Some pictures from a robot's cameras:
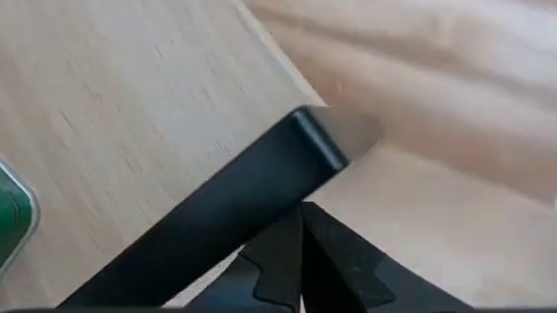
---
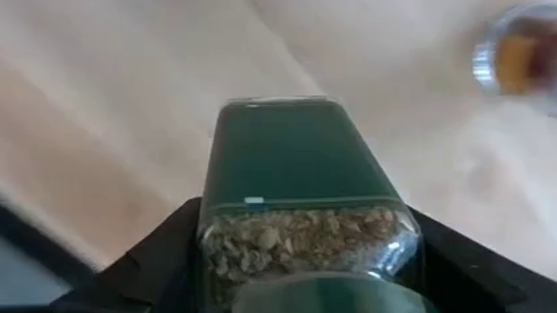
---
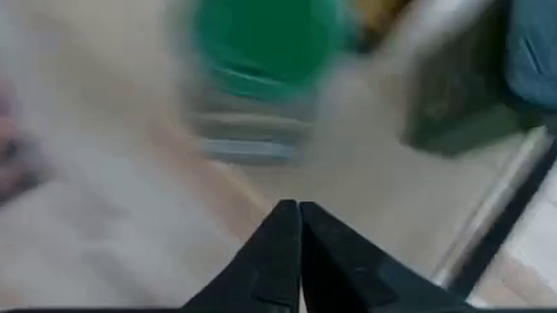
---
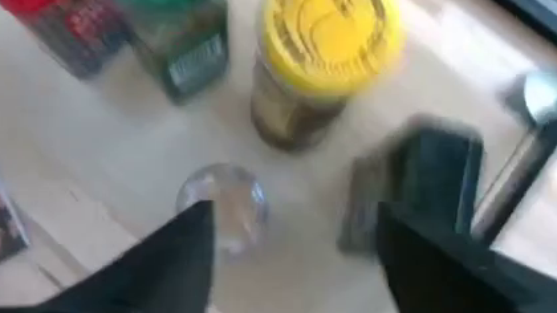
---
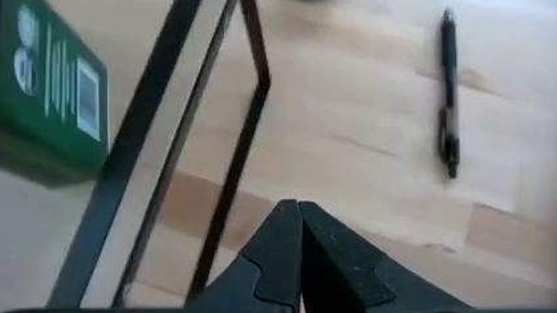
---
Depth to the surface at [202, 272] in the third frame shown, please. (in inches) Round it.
Approx. 13 inches.

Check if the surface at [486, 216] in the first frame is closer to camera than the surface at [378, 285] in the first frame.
No.

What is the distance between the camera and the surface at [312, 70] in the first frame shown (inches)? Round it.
Approx. 10 inches.

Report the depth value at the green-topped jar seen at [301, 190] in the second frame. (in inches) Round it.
Approx. 3 inches.

